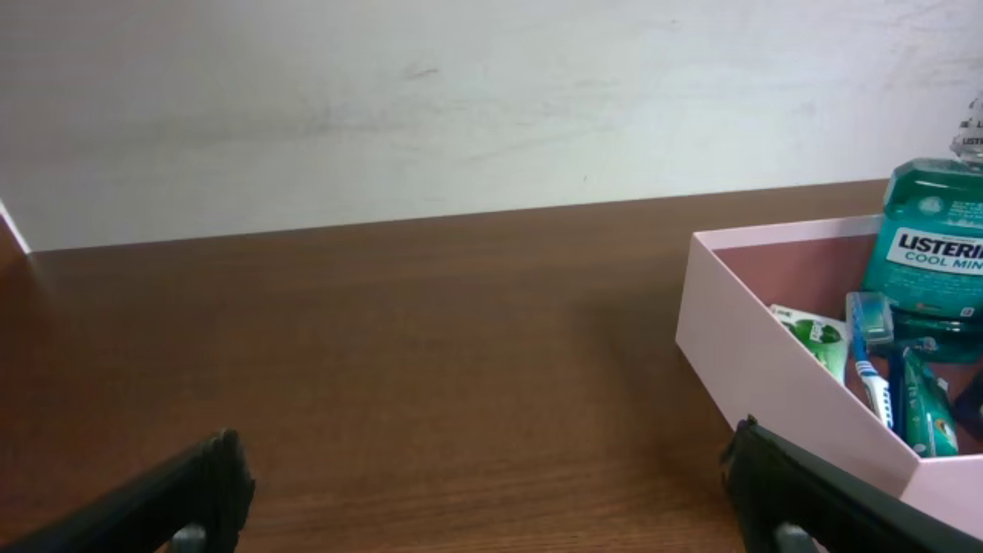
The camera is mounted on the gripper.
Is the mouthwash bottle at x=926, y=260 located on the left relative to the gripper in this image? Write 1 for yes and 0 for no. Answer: 0
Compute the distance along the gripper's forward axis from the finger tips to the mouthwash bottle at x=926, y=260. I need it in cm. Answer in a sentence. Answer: Moving straight along its axis, the tool tip reaches the level of the mouthwash bottle at x=926, y=260 after 22.4 cm.
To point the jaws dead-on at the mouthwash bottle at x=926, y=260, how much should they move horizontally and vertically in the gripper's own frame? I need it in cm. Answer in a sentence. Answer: The gripper should go 28.3 cm to the right and 5.9 cm down.
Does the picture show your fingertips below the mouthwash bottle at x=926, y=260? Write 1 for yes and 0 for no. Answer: 1.
